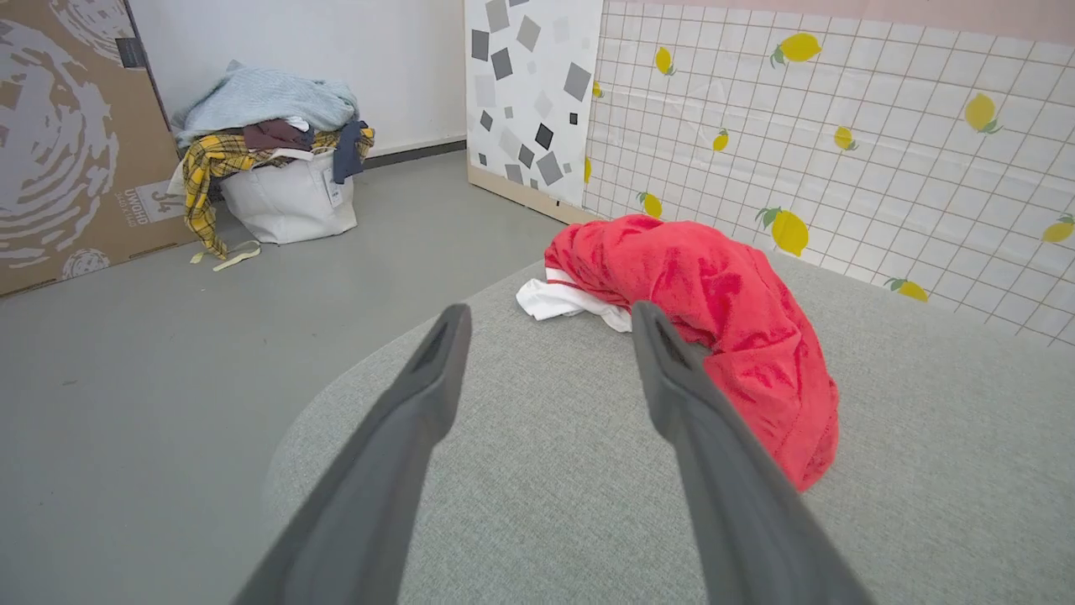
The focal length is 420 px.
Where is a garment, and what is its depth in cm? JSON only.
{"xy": [255, 95], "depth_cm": 102.8}
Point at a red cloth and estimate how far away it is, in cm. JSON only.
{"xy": [632, 259], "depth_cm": 31.2}
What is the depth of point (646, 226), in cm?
34.3
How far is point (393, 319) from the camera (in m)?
0.958
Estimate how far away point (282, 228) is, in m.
1.193
